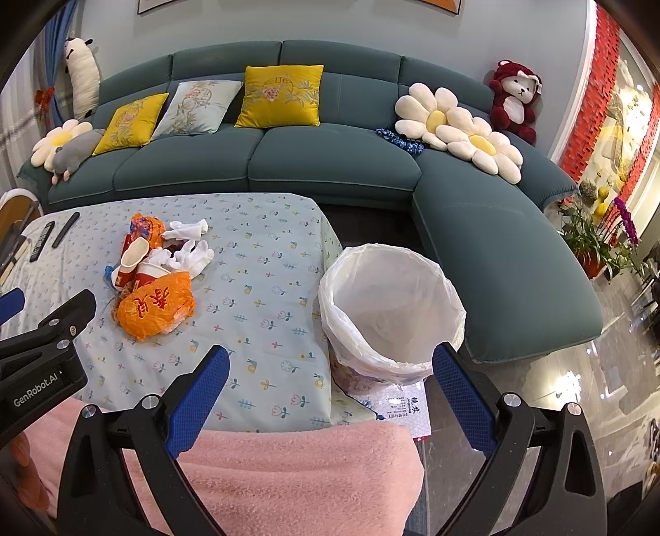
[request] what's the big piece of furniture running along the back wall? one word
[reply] Sofa
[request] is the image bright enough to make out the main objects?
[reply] Yes, the room is well lit and the main objects are easy to see.
[request] Find the distance between the white liner located at 391,309 and the camera. Report lengths in inches. Roughly is fine. Return JSON.
[reply] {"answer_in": 23}
[request] how far the orange plastic bag located at 156,306 from the white liner located at 391,309
Report lengths in inches. Roughly is fine. Return JSON.
[reply] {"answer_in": 19}
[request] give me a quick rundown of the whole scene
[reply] It's a living room with a dark green sectional along the back wall, holding yellow and white cushions, flower-shaped pillows and stuffed toys. In front is a table with a patterned cloth and a pile of cups and crumpled plastic bags, with a lined trash bin to its right. Two black grippers with blue pads reach in from the bottom, and there's a potted plant on the right.
